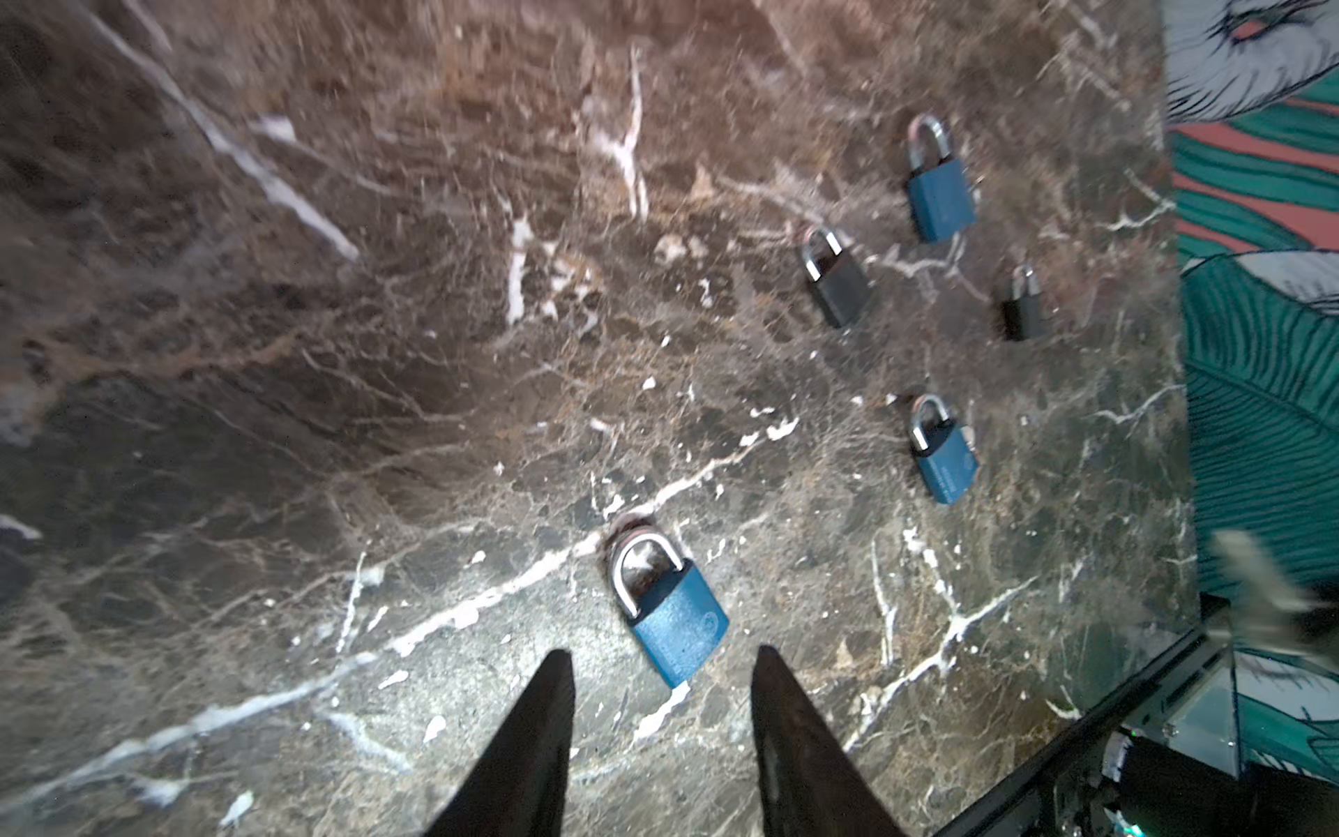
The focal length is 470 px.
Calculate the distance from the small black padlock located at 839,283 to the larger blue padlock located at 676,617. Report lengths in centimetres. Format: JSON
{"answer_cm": 17.7}

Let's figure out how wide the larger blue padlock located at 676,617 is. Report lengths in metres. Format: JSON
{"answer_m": 0.035}

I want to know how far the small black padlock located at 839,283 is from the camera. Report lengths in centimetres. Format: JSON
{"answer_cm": 25.0}

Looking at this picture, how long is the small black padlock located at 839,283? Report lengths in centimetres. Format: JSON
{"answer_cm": 5.3}

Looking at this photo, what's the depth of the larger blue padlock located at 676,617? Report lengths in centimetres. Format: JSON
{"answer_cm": 19.6}

